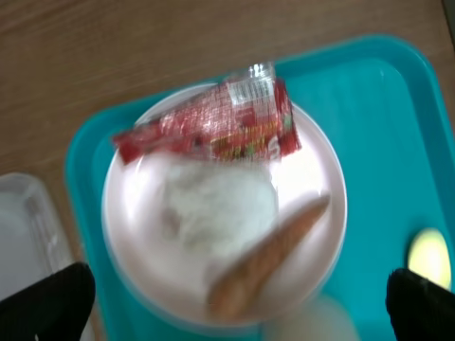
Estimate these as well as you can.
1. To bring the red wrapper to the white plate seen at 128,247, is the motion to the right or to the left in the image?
left
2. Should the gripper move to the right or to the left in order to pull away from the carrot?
left
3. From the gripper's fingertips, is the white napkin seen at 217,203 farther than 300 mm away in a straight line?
no
